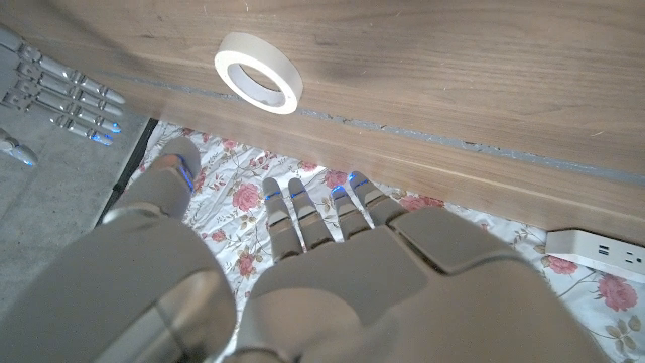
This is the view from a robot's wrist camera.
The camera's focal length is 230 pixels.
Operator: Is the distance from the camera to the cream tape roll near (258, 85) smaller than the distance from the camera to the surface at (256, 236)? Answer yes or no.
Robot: Yes
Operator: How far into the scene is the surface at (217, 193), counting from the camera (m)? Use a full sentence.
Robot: The depth of the surface at (217, 193) is 0.696 m.
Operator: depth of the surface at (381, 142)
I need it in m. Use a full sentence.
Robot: Measured from the camera, the surface at (381, 142) is 0.375 m away.
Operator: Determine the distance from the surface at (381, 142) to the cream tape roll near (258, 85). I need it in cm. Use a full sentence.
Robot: A string stretched from the surface at (381, 142) to the cream tape roll near (258, 85) would measure 21.1 cm.
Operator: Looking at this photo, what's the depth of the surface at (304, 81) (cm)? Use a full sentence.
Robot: Seen from the camera, the surface at (304, 81) lies at a depth of 29.4 cm.
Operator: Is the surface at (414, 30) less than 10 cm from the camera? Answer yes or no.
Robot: No
